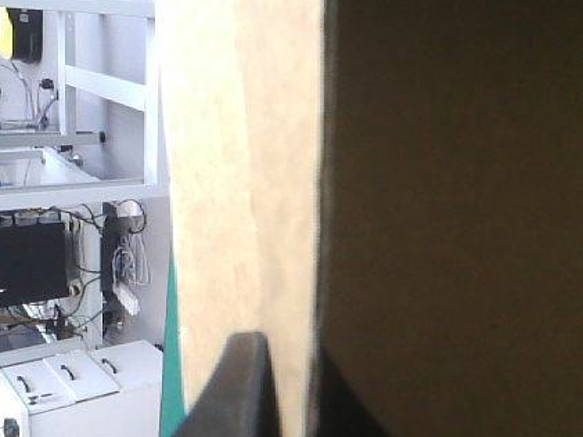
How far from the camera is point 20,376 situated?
2284 mm

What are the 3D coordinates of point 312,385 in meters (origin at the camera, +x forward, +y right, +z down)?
(0.094, 0.003, 0.023)

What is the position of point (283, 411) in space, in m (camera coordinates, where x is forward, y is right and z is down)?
(0.097, -0.001, 0.027)

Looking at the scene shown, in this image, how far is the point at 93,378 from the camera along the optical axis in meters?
2.336

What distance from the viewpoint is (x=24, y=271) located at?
276.6 centimetres

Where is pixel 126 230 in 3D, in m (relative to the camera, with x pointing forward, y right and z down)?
(2.776, -0.673, 0.048)

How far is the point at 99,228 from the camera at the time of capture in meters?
2.711

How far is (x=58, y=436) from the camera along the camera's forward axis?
2.143 m

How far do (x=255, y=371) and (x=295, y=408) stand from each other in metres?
0.010

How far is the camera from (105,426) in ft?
7.360

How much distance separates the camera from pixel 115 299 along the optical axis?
9.376 ft

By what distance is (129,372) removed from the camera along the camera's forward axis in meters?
2.405

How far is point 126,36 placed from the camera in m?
2.695
